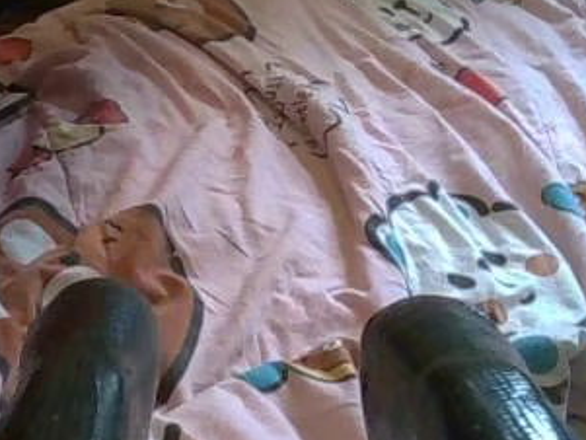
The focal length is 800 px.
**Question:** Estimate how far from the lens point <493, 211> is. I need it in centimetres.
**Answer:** Somewhere near 72.6 centimetres.

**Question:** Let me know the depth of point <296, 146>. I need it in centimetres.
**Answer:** 72.6 centimetres, roughly.

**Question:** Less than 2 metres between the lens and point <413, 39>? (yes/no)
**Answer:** yes

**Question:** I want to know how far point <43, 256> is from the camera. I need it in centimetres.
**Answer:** Its depth is about 53.2 centimetres.

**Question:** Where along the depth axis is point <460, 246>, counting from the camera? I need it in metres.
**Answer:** That's 0.674 metres.

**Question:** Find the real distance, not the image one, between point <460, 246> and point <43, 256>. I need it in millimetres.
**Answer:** I get 342 millimetres.

